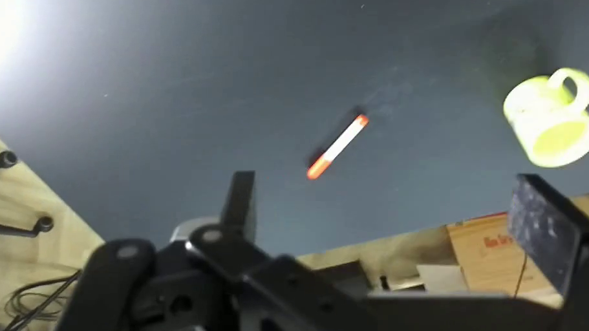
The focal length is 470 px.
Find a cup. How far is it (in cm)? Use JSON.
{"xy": [555, 126], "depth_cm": 64.4}
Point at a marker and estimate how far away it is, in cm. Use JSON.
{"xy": [322, 163], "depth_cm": 75.2}
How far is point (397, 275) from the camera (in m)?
2.339
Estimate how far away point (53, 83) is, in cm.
66.2
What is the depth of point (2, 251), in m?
2.212
